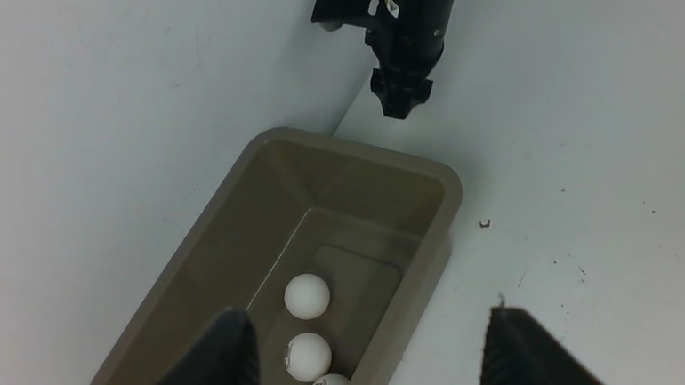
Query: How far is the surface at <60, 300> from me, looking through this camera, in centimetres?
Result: Somewhere near 61.9 cm.
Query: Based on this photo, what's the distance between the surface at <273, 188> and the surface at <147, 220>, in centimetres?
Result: The distance is about 13.4 cm.
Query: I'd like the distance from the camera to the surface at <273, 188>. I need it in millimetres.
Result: The camera is 758 mm from the surface at <273, 188>.
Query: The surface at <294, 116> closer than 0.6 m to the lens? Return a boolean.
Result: false
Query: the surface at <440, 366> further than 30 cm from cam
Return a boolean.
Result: true
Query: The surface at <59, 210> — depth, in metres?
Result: It's about 0.596 m away.
